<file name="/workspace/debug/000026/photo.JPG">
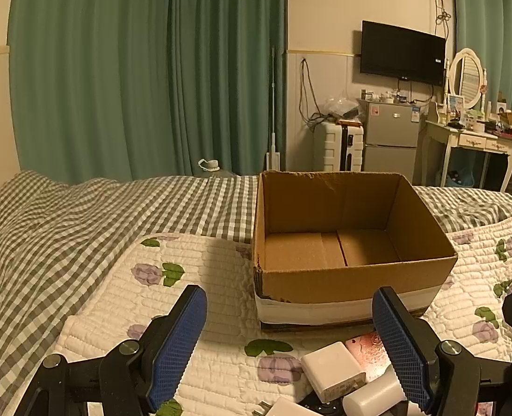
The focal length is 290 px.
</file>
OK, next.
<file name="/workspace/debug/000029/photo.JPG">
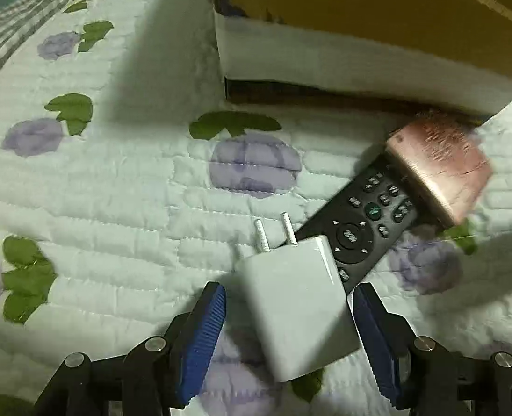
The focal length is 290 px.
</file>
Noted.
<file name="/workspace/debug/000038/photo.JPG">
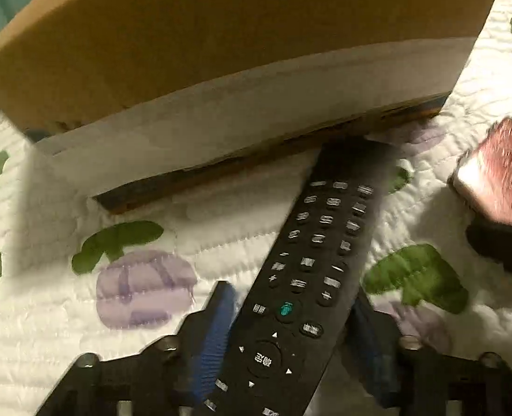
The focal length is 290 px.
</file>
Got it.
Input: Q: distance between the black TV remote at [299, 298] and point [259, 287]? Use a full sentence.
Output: The actual distance between the black TV remote at [299, 298] and point [259, 287] is close to 0.02 meters.
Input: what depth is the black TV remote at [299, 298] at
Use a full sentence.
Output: The camera is separated from the black TV remote at [299, 298] by 0.11 meters.
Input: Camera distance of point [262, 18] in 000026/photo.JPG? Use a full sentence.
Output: Point [262, 18] in 000026/photo.JPG lies at roughly 1.88 meters from the camera.
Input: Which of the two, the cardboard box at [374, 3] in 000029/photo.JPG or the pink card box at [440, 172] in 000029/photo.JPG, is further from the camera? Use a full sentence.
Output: Between the cardboard box at [374, 3] in 000029/photo.JPG and the pink card box at [440, 172] in 000029/photo.JPG, the more distant from the lens is the pink card box.
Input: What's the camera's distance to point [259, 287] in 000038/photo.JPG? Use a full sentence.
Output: Along the camera's viewing axis, point [259, 287] in 000038/photo.JPG is 0.11 meters out.
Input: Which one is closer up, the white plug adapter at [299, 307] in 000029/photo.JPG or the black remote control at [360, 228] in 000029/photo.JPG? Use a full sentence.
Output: From the camera's viewpoint, the closer of the white plug adapter at [299, 307] in 000029/photo.JPG and the black remote control at [360, 228] in 000029/photo.JPG is the white plug adapter.
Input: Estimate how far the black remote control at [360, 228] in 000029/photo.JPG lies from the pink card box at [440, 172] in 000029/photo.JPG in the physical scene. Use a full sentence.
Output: Measured point to point, the pink card box at [440, 172] in 000029/photo.JPG and the black remote control at [360, 228] in 000029/photo.JPG are 0.06 meters apart.
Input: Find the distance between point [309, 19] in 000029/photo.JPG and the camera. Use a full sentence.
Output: Point [309, 19] in 000029/photo.JPG appears at a camera distance of 0.11 meters.
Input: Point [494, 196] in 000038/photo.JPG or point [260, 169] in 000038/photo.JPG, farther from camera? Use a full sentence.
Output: Between point [494, 196] in 000038/photo.JPG and point [260, 169] in 000038/photo.JPG, the greater distance from the camera belongs to point [260, 169] in 000038/photo.JPG.
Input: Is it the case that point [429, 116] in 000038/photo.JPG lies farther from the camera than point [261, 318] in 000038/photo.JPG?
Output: yes
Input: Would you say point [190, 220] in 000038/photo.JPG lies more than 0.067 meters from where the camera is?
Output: yes
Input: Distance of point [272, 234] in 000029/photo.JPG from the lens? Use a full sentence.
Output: Point [272, 234] in 000029/photo.JPG is at a depth of 0.14 meters.
